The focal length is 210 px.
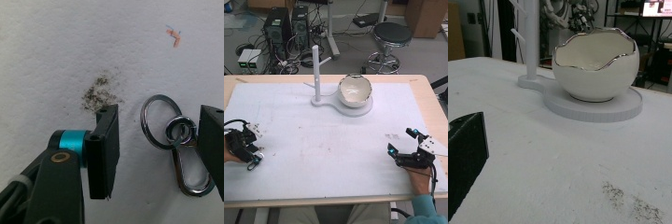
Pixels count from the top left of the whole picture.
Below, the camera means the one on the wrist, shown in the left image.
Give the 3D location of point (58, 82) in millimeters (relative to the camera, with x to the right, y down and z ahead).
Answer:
(-29, -17, 120)

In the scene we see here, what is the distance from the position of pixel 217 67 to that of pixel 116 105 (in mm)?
63

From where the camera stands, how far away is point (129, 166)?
0.119 meters

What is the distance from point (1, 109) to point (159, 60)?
92mm

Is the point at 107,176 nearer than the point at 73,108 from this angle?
Yes

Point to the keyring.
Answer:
(177,140)

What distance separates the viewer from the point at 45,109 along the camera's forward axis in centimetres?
12.0

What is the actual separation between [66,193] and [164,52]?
93mm

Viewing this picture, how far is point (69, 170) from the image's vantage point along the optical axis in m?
0.063

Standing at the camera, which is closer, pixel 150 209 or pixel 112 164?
pixel 112 164

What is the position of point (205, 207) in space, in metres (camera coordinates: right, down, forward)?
(0.056, 0.057, 0.118)

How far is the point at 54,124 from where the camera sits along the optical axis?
12.0 cm

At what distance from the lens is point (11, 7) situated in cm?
12.1

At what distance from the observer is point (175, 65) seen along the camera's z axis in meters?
0.116

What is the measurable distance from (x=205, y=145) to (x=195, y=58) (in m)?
0.055

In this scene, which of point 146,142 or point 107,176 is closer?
point 107,176

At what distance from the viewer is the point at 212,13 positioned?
114 millimetres

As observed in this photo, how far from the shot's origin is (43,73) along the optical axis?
12.0cm
